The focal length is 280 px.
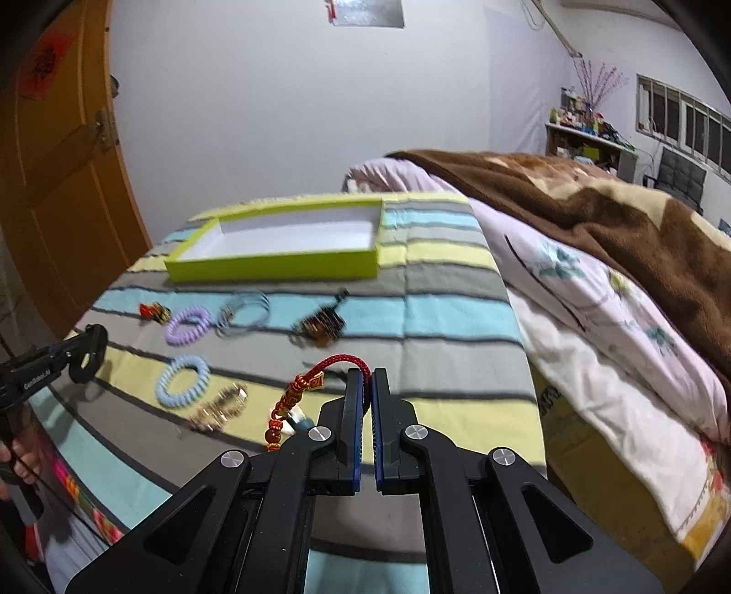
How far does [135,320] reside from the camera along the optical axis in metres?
0.265

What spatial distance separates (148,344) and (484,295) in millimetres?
344

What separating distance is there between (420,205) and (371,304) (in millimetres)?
245

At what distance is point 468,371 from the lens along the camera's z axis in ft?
0.604

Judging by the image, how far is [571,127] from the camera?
142.6 cm

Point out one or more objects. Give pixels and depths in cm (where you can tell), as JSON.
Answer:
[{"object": "brown beaded charm", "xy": [322, 327], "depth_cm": 21.7}, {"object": "floral sheet", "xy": [594, 320], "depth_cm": 29.7}, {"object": "red braided cord bracelet", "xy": [292, 397]}, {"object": "brown blanket", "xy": [616, 228]}]

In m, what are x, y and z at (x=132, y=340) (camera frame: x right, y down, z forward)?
(-0.262, 0.038, 0.239)

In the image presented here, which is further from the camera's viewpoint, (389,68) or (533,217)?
(389,68)

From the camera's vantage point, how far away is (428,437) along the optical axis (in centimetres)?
7.4

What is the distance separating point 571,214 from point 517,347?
0.486 metres

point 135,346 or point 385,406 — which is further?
point 135,346

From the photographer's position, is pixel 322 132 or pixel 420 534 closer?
pixel 420 534

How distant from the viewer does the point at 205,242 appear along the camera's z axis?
0.384 metres

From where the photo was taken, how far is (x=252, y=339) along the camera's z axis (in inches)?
9.00

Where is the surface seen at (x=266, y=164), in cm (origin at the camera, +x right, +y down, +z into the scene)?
(-47.3, -70.0, 119.7)

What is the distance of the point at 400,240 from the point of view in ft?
1.105

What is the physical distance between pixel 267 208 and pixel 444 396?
1.210 feet

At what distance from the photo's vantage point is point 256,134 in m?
1.087
